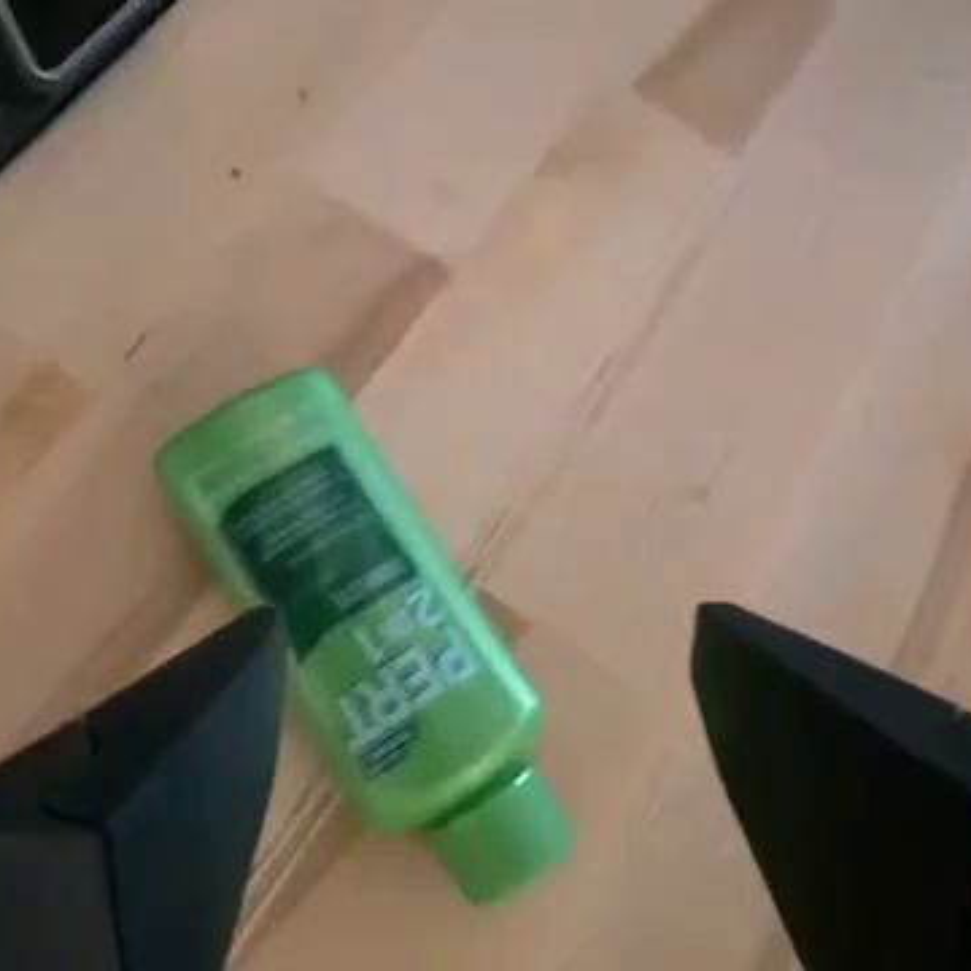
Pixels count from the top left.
### What's the lateral misalignment of the green tube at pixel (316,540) relative to the jaws? No need to be exact.
Left: 29 millimeters

### Is the gripper going to be short of the green tube even after moving 26 millimeters in the direction it points?
Yes

